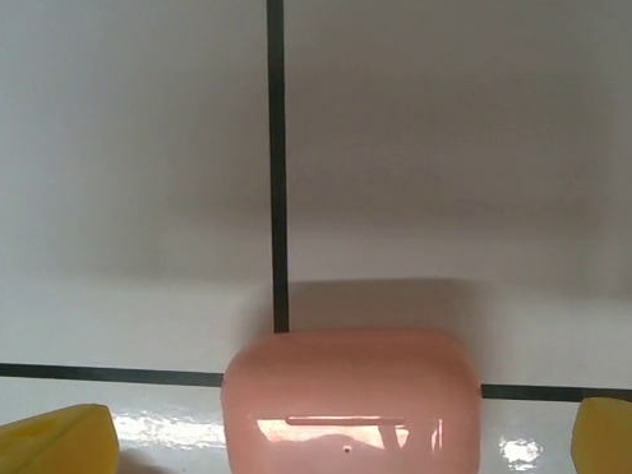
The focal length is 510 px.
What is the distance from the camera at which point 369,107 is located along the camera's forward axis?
116 mm

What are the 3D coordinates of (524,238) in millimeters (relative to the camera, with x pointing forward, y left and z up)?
(117, -49, 0)

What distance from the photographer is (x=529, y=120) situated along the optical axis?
0.11m

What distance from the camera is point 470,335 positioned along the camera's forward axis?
0.402 feet

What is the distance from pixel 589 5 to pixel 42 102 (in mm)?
129

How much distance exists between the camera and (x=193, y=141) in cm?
12.2

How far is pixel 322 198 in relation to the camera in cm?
12.1

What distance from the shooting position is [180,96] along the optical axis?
12.1 centimetres

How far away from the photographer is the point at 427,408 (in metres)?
0.11

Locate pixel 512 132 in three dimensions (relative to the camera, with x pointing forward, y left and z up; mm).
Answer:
(113, -45, 24)

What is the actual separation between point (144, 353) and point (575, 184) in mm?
115

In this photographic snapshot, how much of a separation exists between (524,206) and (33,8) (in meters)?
0.12

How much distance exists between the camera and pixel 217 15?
11.7cm

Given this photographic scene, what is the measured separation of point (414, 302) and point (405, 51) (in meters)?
0.06
